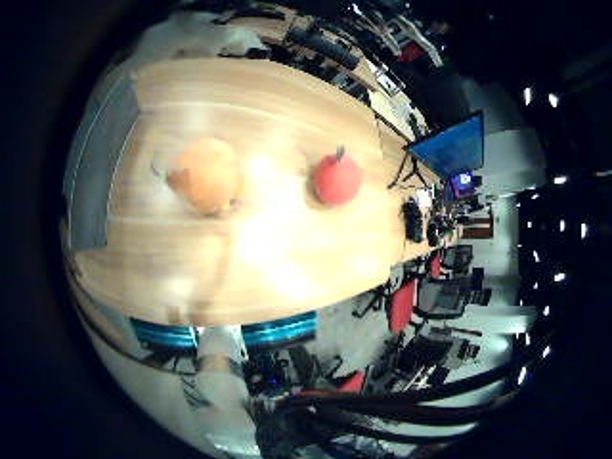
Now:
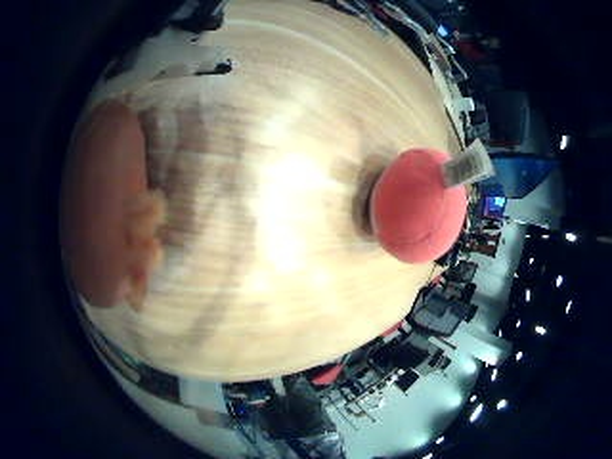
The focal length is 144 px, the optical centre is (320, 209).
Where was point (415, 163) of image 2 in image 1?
[323, 160]
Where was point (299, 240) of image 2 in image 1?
[284, 199]
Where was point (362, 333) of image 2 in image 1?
[343, 279]
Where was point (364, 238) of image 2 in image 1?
[317, 201]
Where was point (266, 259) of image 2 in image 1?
[272, 207]
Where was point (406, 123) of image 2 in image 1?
[333, 144]
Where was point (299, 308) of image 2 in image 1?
[289, 237]
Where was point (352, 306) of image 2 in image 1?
[323, 245]
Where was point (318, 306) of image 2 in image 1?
[300, 238]
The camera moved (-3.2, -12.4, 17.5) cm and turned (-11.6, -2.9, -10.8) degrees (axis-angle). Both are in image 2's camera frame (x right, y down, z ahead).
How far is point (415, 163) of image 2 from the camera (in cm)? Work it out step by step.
Match in image 1: (323, 160)
Lens distortion: too large to triangulate
Depth by eye: about 10.4 cm
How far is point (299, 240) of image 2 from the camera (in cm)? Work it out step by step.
Match in image 1: (284, 199)
Lens distortion: small
Without the rotation = (284, 199) rotated by (11.6, 2.9, 10.8) degrees = (296, 163)
Shift in y = 163 - 240 = -77 px
Pixels from centre = 163 - 209 = -46 px
Depth = (focal length * move down - pixels from centre * move ahead) / shift = (144 * (-12.4) - (-46) * 17.5) / (-77) = (-1785.6 - (-805)) / (-77) = -980.6 / (-77) = 12.7 cm
